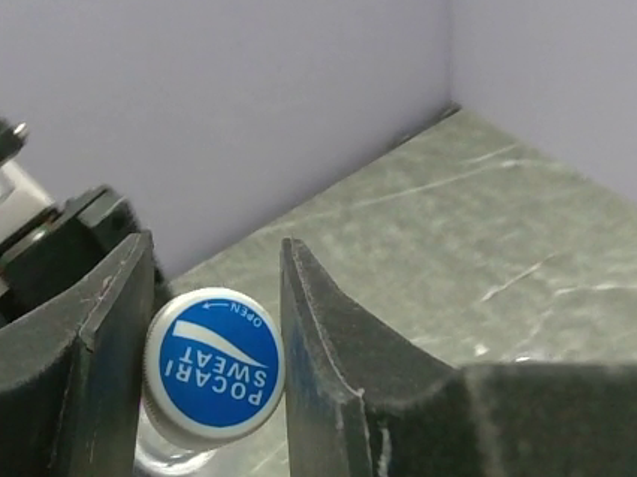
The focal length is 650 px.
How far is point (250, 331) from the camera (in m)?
0.13
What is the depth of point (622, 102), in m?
0.72
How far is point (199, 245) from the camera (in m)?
0.90
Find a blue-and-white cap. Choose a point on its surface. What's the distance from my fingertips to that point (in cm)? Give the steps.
Where the fingertips would meet: at (216, 250), depth ~ 14.9 cm
Blue-and-white cap: at (214, 364), depth ~ 12.8 cm
Forward = object depth - fingertip depth = 12.8 - 14.9 = -2.1 cm
Right of the fingertips ~ 0.0 cm
Down from the fingertips ~ 2.0 cm
Total distance = sqrt(forward**2 + right**2 + down**2) = sqrt((-2.1)**2 + 0.0**2 + 2.0**2) = 2.9 cm
